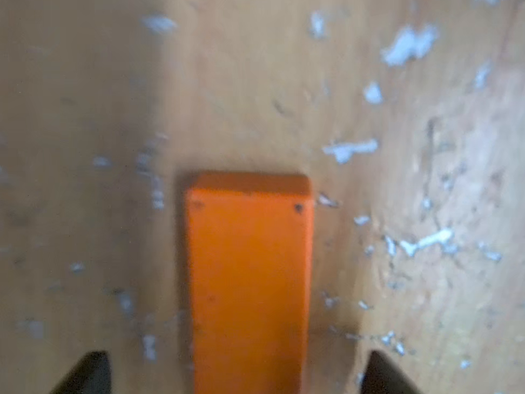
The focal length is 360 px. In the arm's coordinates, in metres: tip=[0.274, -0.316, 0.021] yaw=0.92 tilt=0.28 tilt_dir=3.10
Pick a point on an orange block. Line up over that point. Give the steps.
Orange block: pixel (249, 213)
Where the gripper would land: (228, 370)
Offset right in the image ≈ 0.006 m
Offset up in the image ≈ 0.042 m
Image right, in the arm's axes = (cos(yaw), sin(yaw)) = (cos(0.92), sin(0.92)) = (0.606, 0.796)
Image up, in the arm's axes = (-sin(yaw), cos(yaw)) = (-0.796, 0.606)
Move = offset right · image right + offset up · image up = 0.006 · (0.606, 0.796) + 0.042 · (-0.796, 0.606) = (-0.030, 0.030) m
Target = tip + move = (0.274, -0.316) + (-0.030, 0.030) = (0.244, -0.286) m
Length of the move = √((-0.030)² + 0.030²) = 0.042 m
Lined up before moving (within 0.02 m)? 0.042 ≥ 0.02, so no
